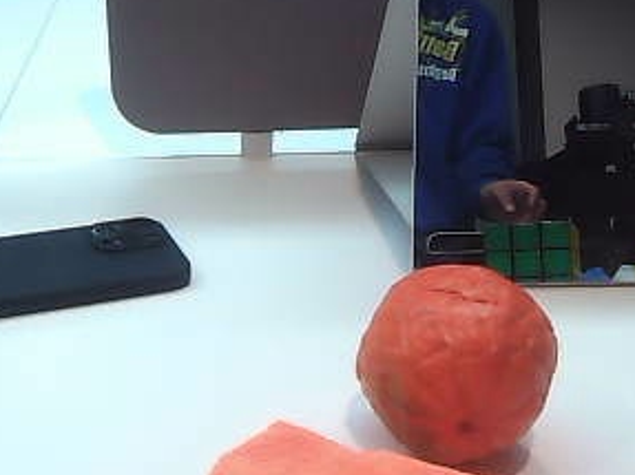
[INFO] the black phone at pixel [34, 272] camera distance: 51.6 centimeters.
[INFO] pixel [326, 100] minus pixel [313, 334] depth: 21.8 centimeters.
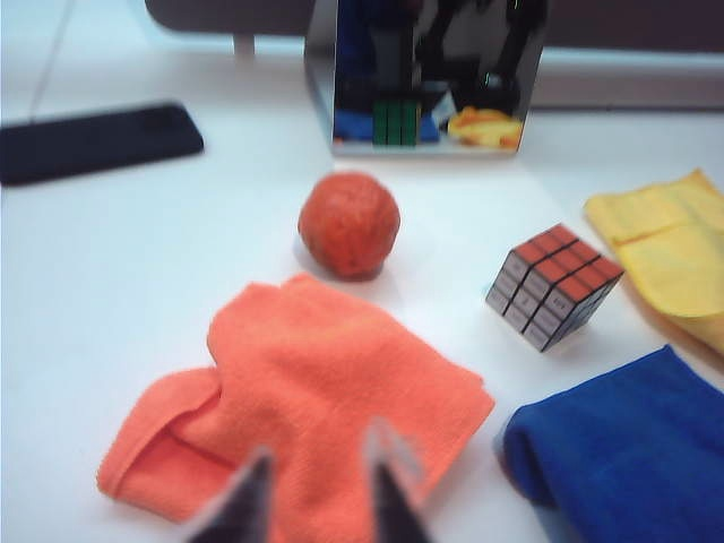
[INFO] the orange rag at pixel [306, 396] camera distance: 26.1 centimeters.
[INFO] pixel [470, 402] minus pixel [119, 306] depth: -6.0 centimeters.
